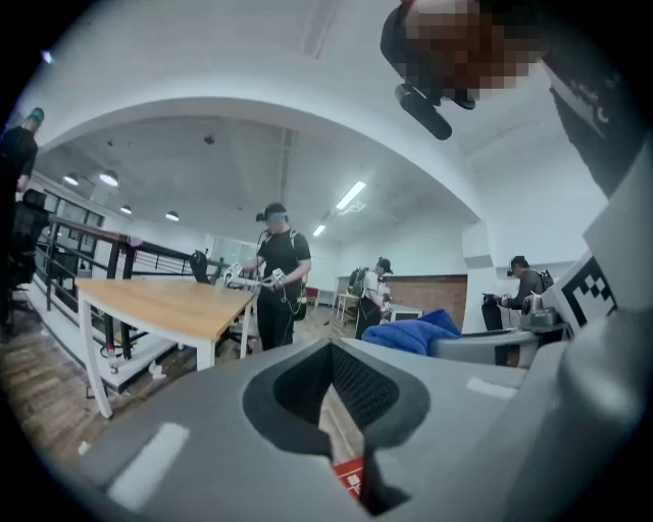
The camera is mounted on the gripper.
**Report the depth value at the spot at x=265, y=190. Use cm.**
about 370.7 cm

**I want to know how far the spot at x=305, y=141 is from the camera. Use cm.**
about 221.2 cm

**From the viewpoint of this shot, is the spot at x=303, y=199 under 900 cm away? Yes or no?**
yes

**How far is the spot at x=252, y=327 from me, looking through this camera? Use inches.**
about 95.6 in

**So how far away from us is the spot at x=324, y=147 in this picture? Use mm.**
about 2285 mm

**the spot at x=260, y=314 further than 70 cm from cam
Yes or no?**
yes

